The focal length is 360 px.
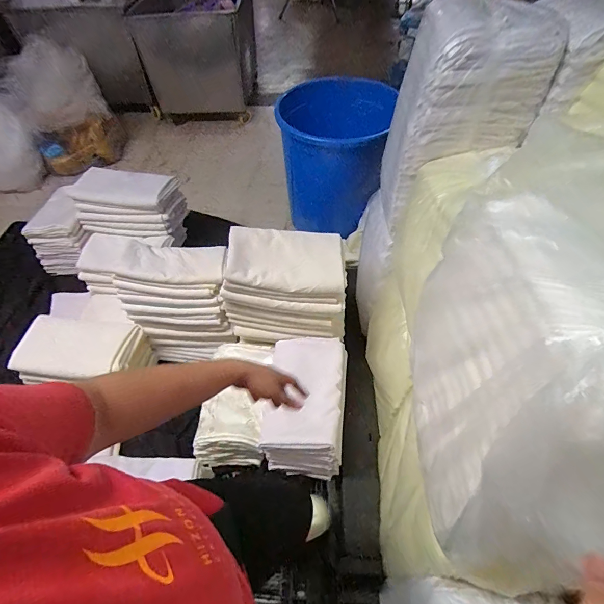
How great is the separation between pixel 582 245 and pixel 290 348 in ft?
3.287

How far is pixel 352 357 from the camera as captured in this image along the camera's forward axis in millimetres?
1514

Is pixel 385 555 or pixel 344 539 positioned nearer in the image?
pixel 385 555

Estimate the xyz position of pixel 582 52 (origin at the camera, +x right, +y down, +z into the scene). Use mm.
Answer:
(605, -540, 793)

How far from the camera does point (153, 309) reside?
1.368 meters

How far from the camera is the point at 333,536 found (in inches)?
49.52

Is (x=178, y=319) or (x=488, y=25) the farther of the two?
(x=178, y=319)

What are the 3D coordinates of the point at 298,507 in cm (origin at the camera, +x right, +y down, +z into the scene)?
(-1.6, 70.2, 127.9)

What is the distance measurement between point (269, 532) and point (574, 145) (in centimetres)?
134.8

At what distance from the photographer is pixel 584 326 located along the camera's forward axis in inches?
16.56

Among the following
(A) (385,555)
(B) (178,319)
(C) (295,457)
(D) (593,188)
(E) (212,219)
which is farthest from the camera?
(E) (212,219)

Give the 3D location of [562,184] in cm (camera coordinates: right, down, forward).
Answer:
(39.0, -17.7, 55.8)

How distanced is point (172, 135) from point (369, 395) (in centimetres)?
223.3

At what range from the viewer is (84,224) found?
1.723 m

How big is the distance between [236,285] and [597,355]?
0.939m

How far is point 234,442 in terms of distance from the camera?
121.5 cm

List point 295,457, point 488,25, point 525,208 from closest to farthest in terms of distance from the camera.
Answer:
1. point 525,208
2. point 488,25
3. point 295,457

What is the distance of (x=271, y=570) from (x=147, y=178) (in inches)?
64.02

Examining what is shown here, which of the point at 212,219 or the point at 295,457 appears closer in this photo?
the point at 295,457

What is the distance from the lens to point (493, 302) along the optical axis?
1.827 ft

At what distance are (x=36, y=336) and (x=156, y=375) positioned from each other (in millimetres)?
1368

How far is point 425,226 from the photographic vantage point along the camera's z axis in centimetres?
87.5

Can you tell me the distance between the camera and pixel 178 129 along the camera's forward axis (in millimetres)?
2474
